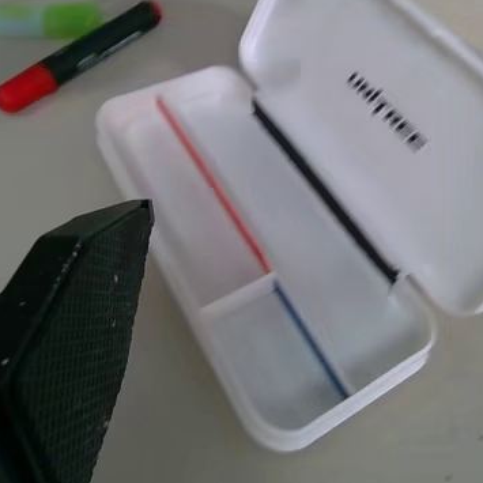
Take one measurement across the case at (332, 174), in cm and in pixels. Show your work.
True size ≈ 14.9 cm
Edge pixels: (183, 308), (471, 50)
Size in pixels = √((471 − 183)² + (308 − 50)²) = 387 px
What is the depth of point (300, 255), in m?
0.236
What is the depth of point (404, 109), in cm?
22.4
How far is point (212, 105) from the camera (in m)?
0.289
